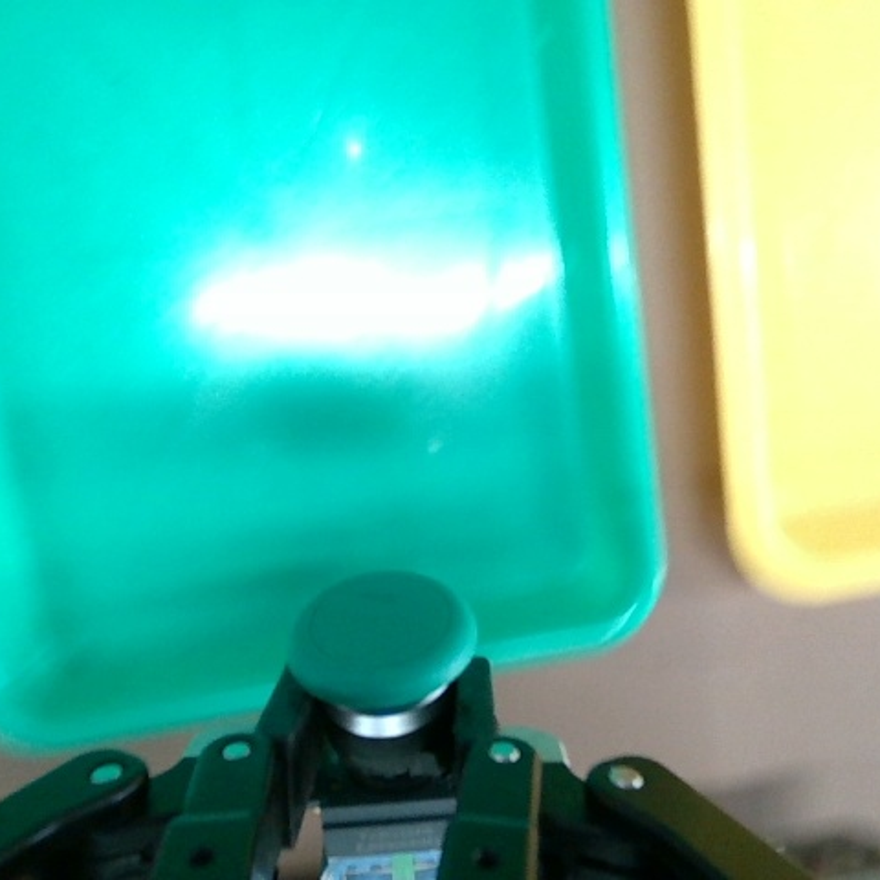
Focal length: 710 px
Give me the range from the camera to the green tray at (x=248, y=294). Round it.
10 inches
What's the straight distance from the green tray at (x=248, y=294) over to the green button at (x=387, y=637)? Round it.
6 inches
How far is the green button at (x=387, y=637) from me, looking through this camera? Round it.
5 inches
